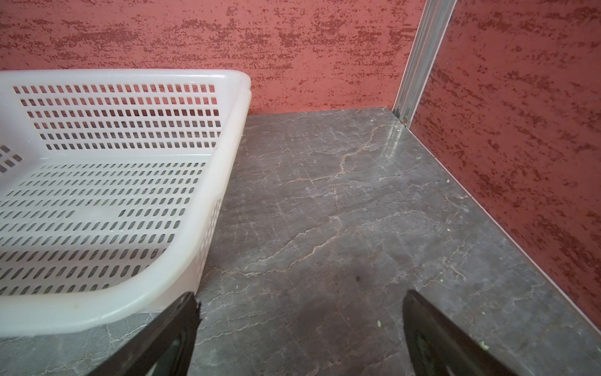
the basket @ (120, 143) offset from gripper (L/R): left 24.9 cm
remaining gripper advance to the basket @ (120, 143): 22.2 cm
vertical error from the gripper axis to the basket @ (120, 143), wrist view: up 0.5 cm
